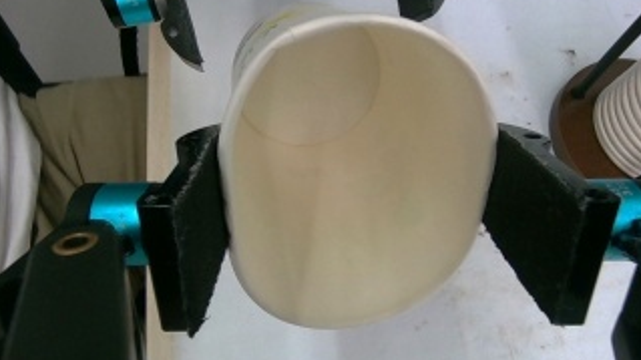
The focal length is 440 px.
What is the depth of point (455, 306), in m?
0.22
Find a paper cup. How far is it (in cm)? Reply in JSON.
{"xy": [356, 133], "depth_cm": 16.0}
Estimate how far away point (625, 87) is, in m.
0.23
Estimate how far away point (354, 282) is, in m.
0.12
